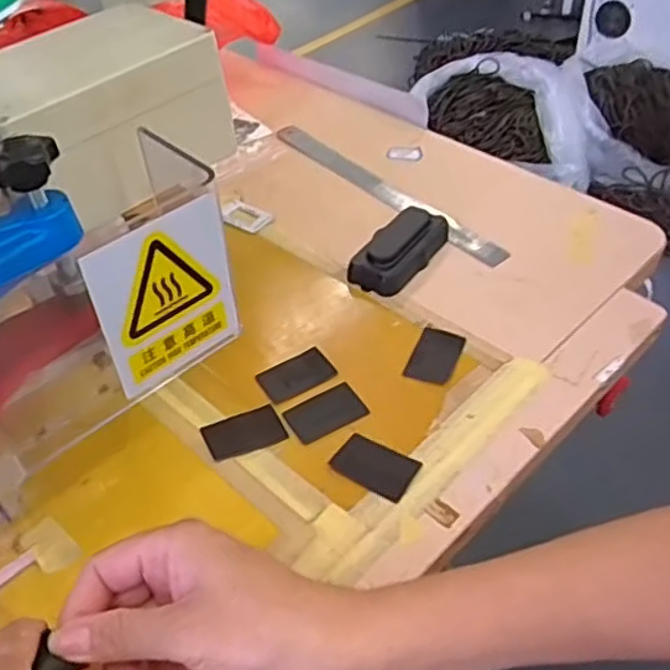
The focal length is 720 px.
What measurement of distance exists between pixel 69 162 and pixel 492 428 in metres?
0.334

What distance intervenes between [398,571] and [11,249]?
0.939 feet

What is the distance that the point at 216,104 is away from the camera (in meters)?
0.508

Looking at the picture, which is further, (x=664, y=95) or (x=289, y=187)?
(x=664, y=95)

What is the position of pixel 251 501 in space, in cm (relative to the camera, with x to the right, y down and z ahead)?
(-5.4, 10.9, 46.8)

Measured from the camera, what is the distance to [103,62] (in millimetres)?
456

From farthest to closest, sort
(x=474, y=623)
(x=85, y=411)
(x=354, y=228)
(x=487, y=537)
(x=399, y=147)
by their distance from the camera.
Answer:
(x=487, y=537), (x=399, y=147), (x=354, y=228), (x=85, y=411), (x=474, y=623)

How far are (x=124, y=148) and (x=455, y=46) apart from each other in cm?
219.4

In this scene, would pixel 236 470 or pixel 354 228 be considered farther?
pixel 354 228

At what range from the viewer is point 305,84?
91.6cm

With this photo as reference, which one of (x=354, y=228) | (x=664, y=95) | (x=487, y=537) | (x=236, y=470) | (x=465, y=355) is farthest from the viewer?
(x=664, y=95)

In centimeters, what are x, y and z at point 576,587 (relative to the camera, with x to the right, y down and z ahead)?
(11.8, 12.3, 35.0)

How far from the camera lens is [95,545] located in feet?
1.495

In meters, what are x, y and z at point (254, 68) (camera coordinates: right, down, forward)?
(-0.106, -0.349, 0.940)

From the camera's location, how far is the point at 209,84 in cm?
49.7

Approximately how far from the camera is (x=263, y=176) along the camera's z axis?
75.8 cm

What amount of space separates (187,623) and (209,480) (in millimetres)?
159

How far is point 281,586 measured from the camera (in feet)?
1.128

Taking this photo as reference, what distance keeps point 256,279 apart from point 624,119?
1.816 meters

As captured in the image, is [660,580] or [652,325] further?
[652,325]

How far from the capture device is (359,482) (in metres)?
0.478

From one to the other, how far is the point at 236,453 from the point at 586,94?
1.929 m

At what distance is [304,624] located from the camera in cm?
32.6
